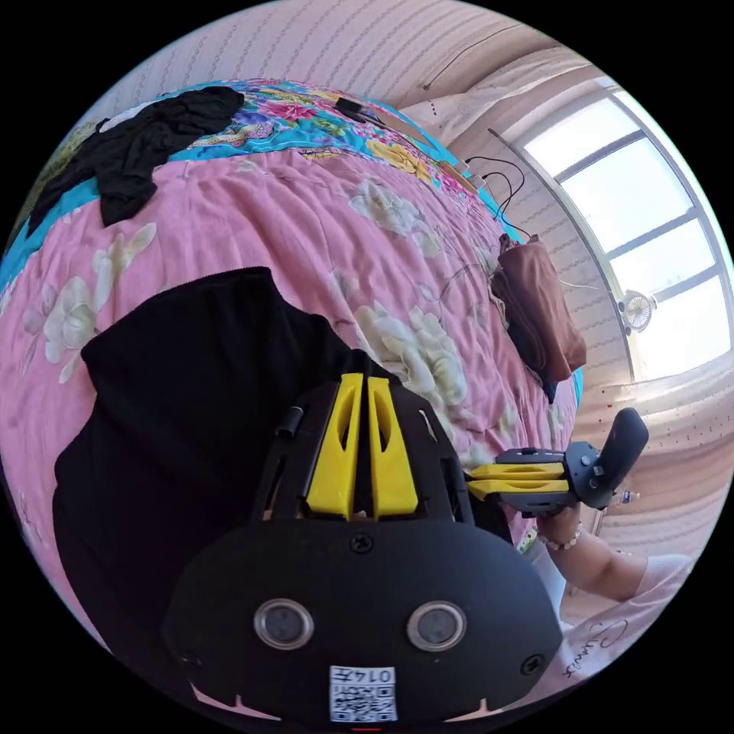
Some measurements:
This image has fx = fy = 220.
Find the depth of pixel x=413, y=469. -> 7.1 centimetres
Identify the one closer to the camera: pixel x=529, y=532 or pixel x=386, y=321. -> pixel x=386, y=321
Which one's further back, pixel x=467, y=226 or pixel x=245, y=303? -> pixel x=467, y=226
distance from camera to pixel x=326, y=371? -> 17.3 centimetres
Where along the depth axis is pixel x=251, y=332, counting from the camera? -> 14.9 centimetres
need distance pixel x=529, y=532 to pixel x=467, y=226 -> 71.7 centimetres
